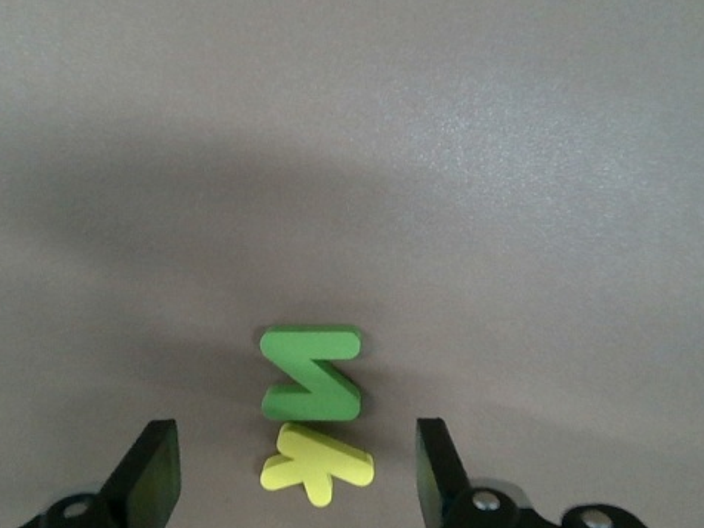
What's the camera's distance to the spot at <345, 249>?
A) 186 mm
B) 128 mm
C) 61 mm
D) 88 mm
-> A)
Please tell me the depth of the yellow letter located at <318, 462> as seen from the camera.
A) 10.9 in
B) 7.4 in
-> B)
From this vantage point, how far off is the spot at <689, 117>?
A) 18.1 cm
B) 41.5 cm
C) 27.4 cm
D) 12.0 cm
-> A)
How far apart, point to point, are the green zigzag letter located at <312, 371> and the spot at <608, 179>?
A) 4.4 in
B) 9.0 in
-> A)
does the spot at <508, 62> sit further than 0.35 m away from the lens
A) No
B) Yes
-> A)
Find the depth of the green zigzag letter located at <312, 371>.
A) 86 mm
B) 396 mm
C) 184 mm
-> C)
